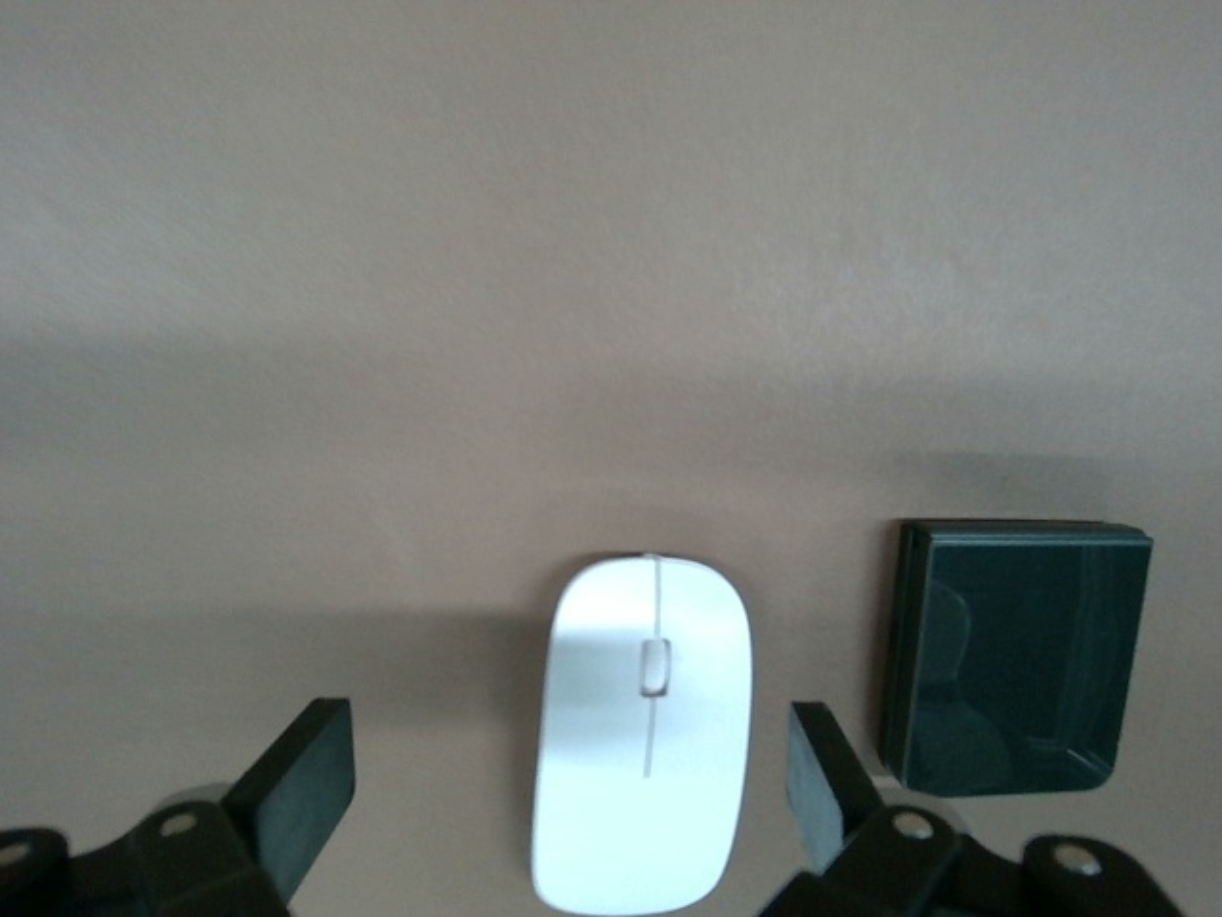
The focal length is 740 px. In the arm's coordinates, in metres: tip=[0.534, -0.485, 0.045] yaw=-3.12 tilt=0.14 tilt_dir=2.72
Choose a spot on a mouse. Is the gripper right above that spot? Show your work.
Mouse: pixel (644, 755)
Where the gripper would land: (563, 696)
Error right in the picture ~ 0.020 m
Error up in the picture ~ -0.017 m
Picture right, in the arm's axes = (cos(yaw), sin(yaw)) = (cos(-3.12), sin(-3.12)) = (-1.000, -0.022)
Picture up, in the arm's axes = (-sin(yaw), cos(yaw)) = (0.022, -1.000)
Move = error right * picture right + error up * picture up = 0.020 * (-1.000, -0.022) + (-0.017) * (0.022, -1.000) = (-0.020, 0.017) m
Target = tip + move = (0.534, -0.485) + (-0.020, 0.017) = (0.514, -0.468) m
Distance to move = sqrt((-0.020)**2 + 0.017**2) = 0.026 m
Lined up (within 0.02 m)? 0.026 >= 0.02, so no
